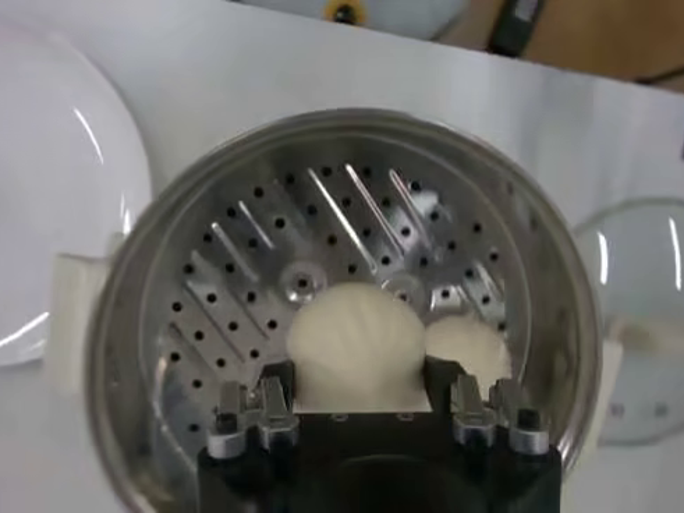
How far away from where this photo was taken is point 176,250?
0.30 metres

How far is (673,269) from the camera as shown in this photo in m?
0.51

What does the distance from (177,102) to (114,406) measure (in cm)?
28.4

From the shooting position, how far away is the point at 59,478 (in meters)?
0.47

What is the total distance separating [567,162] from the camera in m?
0.49

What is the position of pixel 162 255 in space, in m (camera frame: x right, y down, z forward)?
(-0.119, 0.000, 0.303)

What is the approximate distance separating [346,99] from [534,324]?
26.8 cm

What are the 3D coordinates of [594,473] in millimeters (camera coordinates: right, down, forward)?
(304, 261, 545)

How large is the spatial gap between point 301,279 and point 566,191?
32.8 cm

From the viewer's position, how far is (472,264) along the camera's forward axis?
332 millimetres

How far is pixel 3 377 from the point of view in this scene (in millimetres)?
447

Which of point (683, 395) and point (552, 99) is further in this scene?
point (683, 395)

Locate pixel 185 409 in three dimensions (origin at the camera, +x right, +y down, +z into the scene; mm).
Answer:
(-112, 109, 326)

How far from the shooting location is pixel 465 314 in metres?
0.34

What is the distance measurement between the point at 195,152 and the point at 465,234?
0.27m

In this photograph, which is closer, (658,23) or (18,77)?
(18,77)

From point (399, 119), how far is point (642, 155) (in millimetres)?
394

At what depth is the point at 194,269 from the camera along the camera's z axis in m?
0.31

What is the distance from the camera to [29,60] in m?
0.40

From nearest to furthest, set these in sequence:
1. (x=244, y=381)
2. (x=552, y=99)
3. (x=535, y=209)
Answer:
(x=535, y=209) < (x=244, y=381) < (x=552, y=99)

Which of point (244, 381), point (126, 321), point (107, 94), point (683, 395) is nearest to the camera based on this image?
point (126, 321)

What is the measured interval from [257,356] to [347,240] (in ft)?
0.34

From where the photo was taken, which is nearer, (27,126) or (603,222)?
(27,126)
